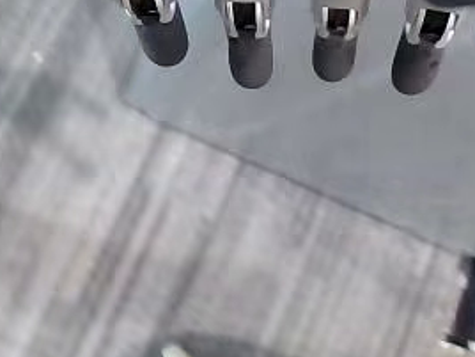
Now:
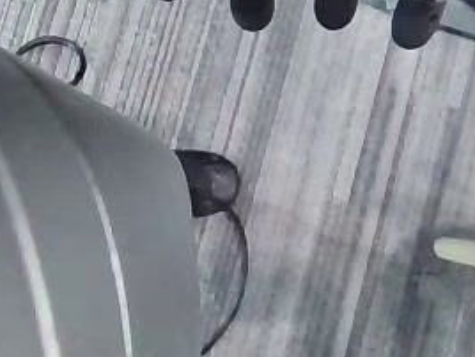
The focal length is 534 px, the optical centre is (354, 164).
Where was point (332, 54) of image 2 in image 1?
[85, 151]
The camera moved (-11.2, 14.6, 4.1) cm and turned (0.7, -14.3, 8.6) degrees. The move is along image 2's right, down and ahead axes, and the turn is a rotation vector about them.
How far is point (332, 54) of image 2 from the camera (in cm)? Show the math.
Match in image 1: (85, 151)
Lens distortion: small
With the camera's turn undone = (85, 151) rotated by (-0.7, 14.3, -8.6) degrees = (237, 186)
Parallax in y = 186 - 54 = 132 px
Pixels from centre = 186 - 164 = 22 px
Depth = (focal length · move down - pixels from centre · move ahead) / parallax = (534 · 14.6 - 22 · 4.1) / 132 = (7796.4 - 90.2) / 132 = 7706.2 / 132 = 58.4 cm
